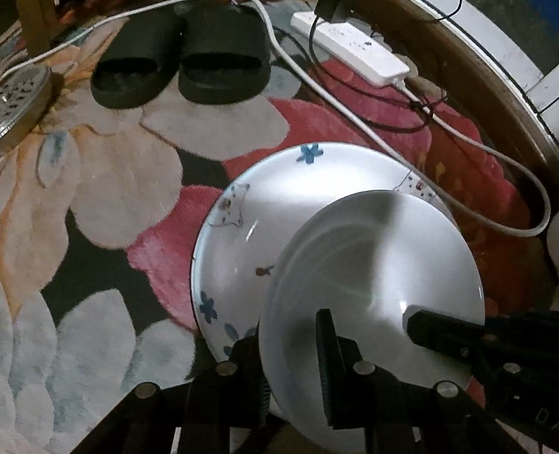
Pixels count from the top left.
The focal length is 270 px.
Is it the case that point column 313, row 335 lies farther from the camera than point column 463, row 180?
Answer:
no
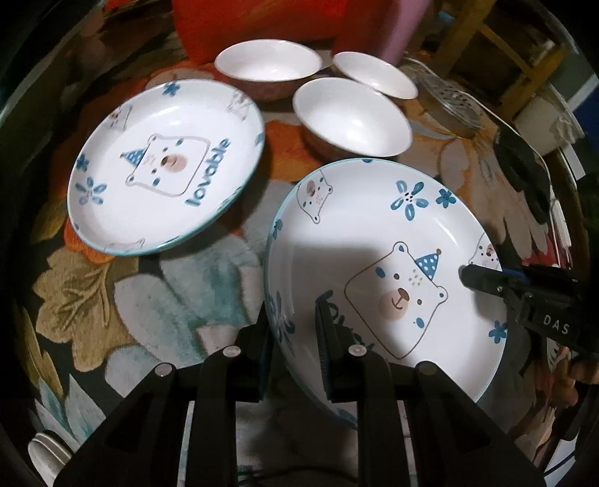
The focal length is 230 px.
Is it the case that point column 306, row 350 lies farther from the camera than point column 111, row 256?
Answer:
no
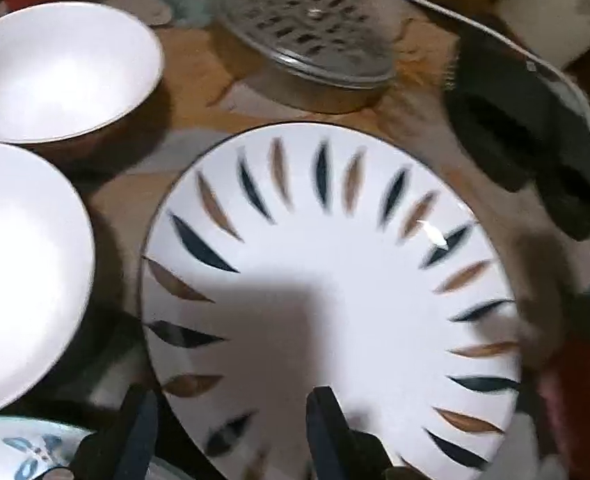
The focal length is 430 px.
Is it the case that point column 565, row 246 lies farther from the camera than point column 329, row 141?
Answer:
yes
